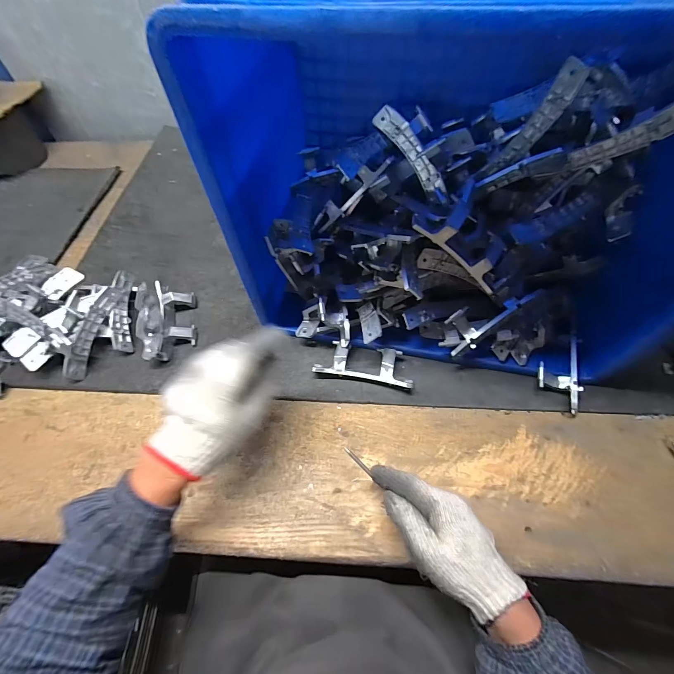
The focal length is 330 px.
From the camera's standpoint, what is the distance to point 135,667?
2.432 ft

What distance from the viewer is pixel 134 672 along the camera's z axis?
73.9 cm

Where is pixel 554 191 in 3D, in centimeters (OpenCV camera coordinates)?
(29.1, -19.4, 43.5)

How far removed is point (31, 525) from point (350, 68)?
2.469ft

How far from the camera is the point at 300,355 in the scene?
540 mm

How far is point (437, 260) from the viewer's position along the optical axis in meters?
0.456

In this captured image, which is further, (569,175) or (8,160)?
(8,160)

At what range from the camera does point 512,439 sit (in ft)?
1.484

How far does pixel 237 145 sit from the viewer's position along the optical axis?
365 mm

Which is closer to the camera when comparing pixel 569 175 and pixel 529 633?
pixel 529 633

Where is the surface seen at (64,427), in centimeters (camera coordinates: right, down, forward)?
(-41.0, 13.6, 49.0)

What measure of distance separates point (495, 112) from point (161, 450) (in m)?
0.563

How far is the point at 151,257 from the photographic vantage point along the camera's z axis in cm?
69.0

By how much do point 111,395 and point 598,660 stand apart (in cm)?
137.7

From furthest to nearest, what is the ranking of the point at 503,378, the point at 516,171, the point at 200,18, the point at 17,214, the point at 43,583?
the point at 17,214, the point at 503,378, the point at 516,171, the point at 43,583, the point at 200,18

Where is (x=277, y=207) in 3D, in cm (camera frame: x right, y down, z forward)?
(-9.0, -19.5, 49.3)

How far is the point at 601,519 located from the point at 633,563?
0.150ft

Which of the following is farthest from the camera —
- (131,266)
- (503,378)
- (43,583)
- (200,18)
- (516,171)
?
(131,266)

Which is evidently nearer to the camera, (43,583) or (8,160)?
(43,583)

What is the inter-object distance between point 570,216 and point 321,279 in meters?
0.358

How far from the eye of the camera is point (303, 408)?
19.16 inches

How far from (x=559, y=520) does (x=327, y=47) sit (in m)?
0.688

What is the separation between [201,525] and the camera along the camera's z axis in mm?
411
